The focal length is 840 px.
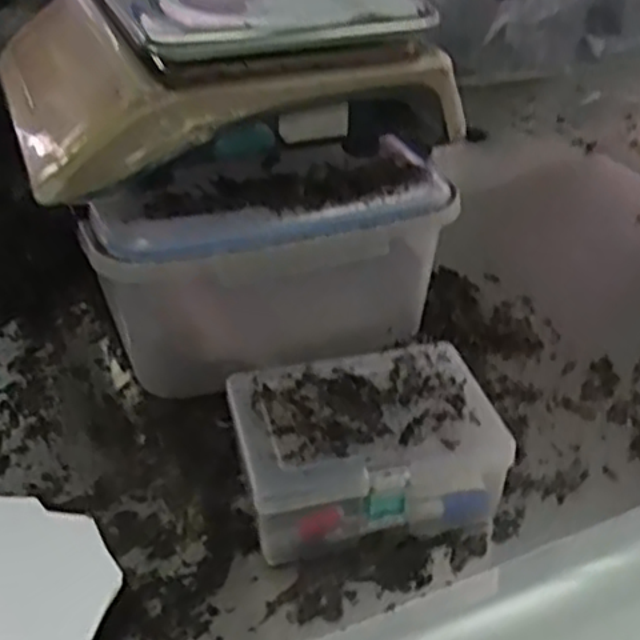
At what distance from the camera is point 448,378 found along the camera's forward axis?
2.003 feet

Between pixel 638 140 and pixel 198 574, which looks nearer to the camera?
pixel 198 574

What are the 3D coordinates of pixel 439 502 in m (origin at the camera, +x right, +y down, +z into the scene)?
(0.084, 0.129, 0.589)

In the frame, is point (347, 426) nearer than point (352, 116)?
Yes

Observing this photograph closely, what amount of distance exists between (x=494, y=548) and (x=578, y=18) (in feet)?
3.473

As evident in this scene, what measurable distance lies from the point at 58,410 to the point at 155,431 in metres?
0.086

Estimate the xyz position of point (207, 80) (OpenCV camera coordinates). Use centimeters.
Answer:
(-8.1, -17.3, 61.0)

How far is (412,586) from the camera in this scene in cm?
54.9

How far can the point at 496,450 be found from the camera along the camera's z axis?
556 millimetres

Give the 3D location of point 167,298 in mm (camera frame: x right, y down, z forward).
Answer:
(-115, -16, 635)

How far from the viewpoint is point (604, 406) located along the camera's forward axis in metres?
0.701

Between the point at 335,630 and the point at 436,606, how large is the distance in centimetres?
6.7

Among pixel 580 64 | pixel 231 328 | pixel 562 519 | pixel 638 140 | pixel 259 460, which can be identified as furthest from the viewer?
pixel 580 64

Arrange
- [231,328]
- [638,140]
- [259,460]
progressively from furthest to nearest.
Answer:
[638,140] → [231,328] → [259,460]

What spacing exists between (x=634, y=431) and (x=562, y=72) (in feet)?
2.897

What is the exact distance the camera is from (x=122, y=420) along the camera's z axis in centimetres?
68.1

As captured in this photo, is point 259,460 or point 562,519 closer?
point 259,460

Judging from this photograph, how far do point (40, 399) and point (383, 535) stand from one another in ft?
1.036

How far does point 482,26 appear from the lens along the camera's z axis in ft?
4.130

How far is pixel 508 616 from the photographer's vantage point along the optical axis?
51.9 centimetres

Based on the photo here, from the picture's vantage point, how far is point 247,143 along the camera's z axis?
68.3cm

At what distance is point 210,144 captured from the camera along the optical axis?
65.2 centimetres

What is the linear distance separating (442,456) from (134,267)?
256 millimetres
